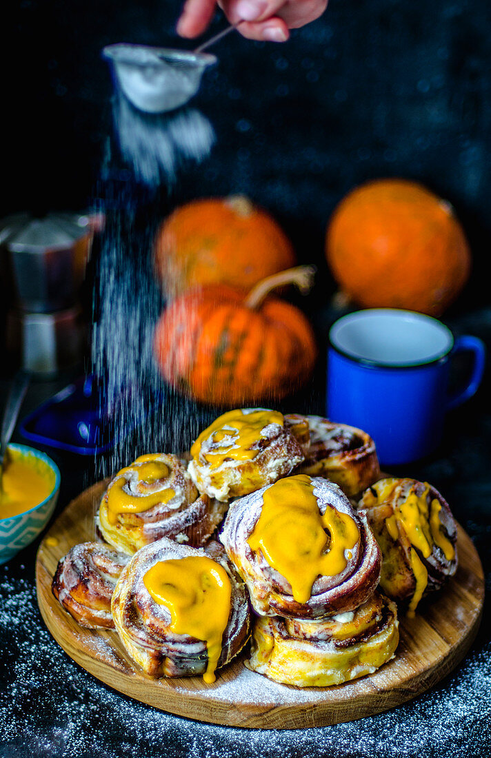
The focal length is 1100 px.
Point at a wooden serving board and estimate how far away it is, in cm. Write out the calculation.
Position in the image: (251, 688)
Opposite edges: (47, 628), (454, 664)
Span in the image = √((454 - 47)² + (664 - 628)²) = 409 px
Physical span ≈ 22.6 cm
Depth = focal length × physical span / span in the image = 1100 × 22.6 / 409 = 60.8 cm
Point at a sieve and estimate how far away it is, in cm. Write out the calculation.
Position in the image: (160, 73)
Opposite edges: (116, 78), (216, 60)
Span in the image = √((216 - 116)² + (78 - 60)²) = 102 px
Physical span ≈ 7.6 cm
Depth = focal length × physical span / span in the image = 1100 × 7.6 / 102 = 82.0 cm
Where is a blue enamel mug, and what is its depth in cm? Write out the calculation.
Position in the image: (396, 378)
Opposite edges: (360, 311), (434, 449)
Span in the image = √((434 - 360)² + (449 - 311)²) = 157 px
Physical span ≈ 11.3 cm
Depth = focal length × physical span / span in the image = 1100 × 11.3 / 157 = 79.2 cm
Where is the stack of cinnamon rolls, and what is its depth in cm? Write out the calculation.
Position in the image: (262, 554)
Opposite edges: (55, 575), (456, 533)
Span in the image = √((456 - 55)² + (575 - 533)²) = 403 px
Physical span ≈ 22.2 cm
Depth = focal length × physical span / span in the image = 1100 × 22.2 / 403 = 60.6 cm
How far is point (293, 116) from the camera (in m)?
1.044
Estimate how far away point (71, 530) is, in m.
0.698
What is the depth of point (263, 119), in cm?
104.5
